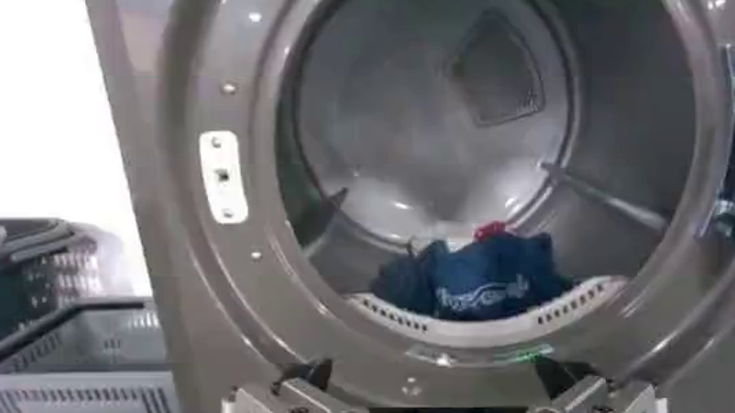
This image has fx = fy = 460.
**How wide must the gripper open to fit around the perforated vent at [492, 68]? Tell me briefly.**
To fit around the perforated vent at [492, 68], the fingers should spread 22 mm.

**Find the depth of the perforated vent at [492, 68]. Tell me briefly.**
The camera is separated from the perforated vent at [492, 68] by 131 mm.

